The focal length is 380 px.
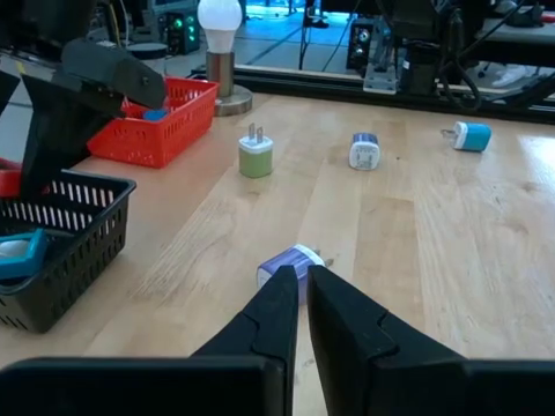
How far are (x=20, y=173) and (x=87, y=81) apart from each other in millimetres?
80

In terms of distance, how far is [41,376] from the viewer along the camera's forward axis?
3.4 cm

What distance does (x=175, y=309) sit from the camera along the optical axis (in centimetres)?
23.6

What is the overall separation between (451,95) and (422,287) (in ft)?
1.381

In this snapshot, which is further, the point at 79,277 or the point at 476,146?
the point at 476,146

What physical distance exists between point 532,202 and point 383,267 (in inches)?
7.58

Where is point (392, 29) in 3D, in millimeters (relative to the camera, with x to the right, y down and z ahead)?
(164, -256, 542)

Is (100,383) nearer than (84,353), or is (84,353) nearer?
(100,383)

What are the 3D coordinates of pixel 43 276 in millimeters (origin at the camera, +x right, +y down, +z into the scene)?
(-123, 36, 191)

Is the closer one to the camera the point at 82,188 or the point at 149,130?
the point at 82,188

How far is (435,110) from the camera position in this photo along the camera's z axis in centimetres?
57.6

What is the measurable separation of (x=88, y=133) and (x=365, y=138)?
10.87 inches

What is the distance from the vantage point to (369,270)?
274mm

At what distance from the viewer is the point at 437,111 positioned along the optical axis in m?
0.575

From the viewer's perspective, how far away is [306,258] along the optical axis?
0.237 metres

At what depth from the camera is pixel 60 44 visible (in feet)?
0.731

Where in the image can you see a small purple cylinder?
[282,260]

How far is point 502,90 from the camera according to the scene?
60.8 cm
